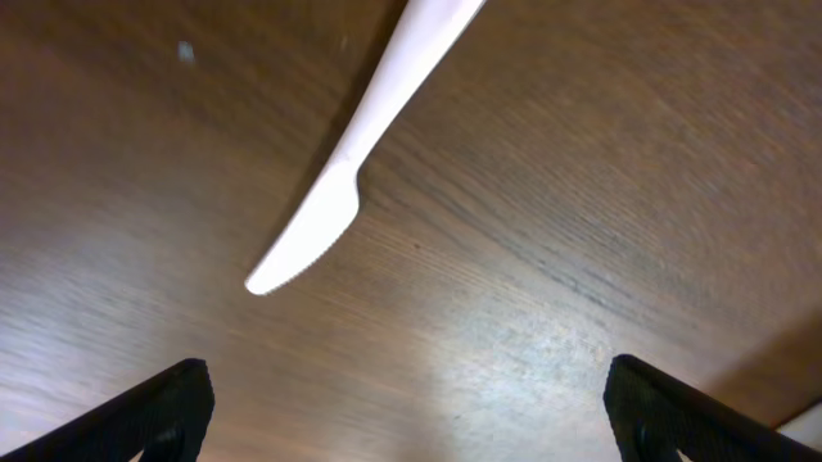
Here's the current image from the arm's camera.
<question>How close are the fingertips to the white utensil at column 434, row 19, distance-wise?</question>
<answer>11.9 cm in a straight line.</answer>
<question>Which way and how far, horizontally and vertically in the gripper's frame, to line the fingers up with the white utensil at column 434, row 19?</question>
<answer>It's 0.9 cm to the right and 7.5 cm up.</answer>
